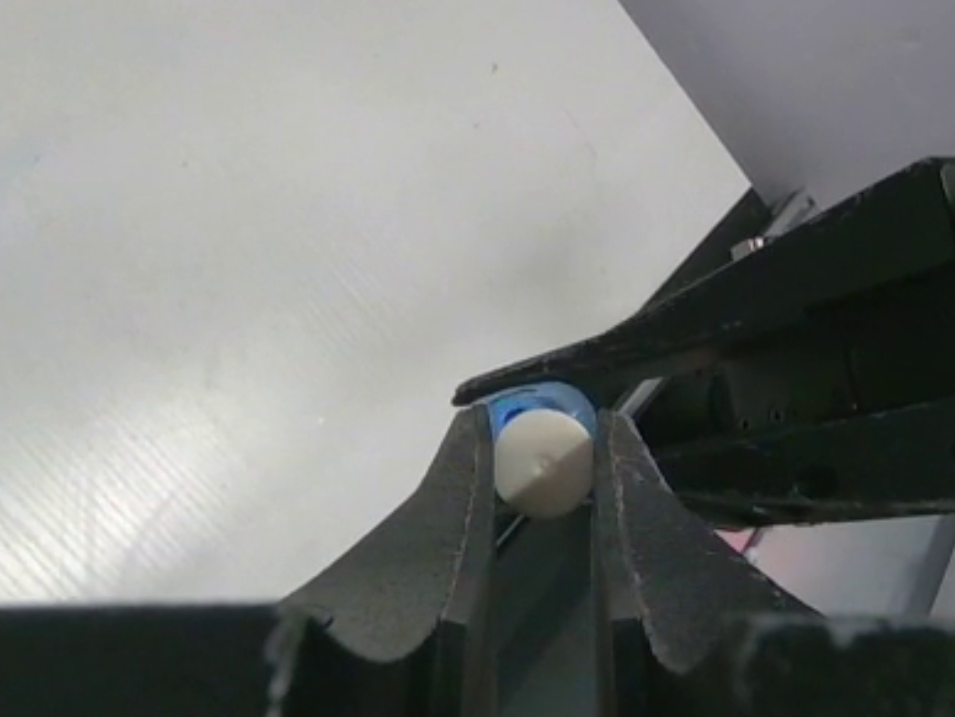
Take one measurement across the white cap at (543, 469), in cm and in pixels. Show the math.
Real size ≈ 1.5 cm
Opposite edges: (543, 410), (543, 518)
Size in the image = 518 - 410 = 108 px
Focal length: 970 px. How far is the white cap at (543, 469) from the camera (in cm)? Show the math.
Distance = focal length · real size / size in the image = 970 · 1.5 / 108 = 13.5 cm
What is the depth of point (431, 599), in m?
0.078
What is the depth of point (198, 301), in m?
0.532
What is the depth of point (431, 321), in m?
0.616
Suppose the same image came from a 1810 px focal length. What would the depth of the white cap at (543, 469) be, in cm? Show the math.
Distance = focal length · real size / size in the image = 1810 · 1.5 / 108 = 25.1 cm
